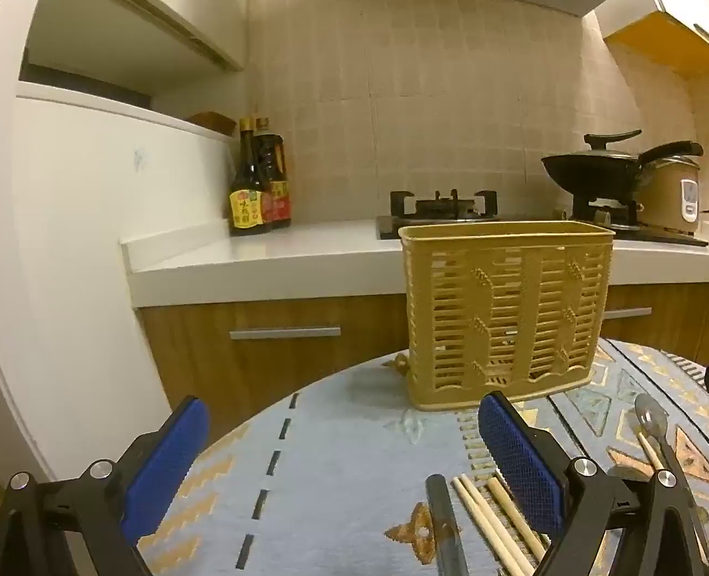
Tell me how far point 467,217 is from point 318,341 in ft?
1.25

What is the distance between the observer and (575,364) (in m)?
0.26

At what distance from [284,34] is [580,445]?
45.00 inches

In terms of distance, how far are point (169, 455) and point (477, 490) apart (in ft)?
0.61

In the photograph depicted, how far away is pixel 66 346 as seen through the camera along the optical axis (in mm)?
270

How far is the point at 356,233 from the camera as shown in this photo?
0.56 m

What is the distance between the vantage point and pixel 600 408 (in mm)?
224

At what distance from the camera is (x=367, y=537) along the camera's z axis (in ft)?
0.51

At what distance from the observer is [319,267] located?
37.5 cm

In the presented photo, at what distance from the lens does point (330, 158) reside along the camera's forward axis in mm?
903

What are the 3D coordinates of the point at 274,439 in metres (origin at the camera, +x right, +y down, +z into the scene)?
(-0.065, 0.123, 0.250)

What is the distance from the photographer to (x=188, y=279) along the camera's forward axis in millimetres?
390

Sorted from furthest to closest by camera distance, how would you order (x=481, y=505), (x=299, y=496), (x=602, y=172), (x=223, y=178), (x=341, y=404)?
1. (x=223, y=178)
2. (x=602, y=172)
3. (x=341, y=404)
4. (x=299, y=496)
5. (x=481, y=505)

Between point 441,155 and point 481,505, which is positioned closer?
point 481,505

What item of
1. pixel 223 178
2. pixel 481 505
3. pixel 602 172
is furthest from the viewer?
pixel 223 178

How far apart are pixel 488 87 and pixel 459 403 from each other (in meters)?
0.94

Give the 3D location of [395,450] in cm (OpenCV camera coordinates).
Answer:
(3.1, 12.0, 22.8)

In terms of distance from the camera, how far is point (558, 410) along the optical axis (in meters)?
0.24

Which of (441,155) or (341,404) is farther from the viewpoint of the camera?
(441,155)

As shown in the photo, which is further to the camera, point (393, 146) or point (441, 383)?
point (393, 146)

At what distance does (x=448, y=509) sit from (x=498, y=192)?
92.0 centimetres

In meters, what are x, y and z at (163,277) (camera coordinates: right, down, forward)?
(-0.250, -0.016, 0.391)

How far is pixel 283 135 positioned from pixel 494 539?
991mm
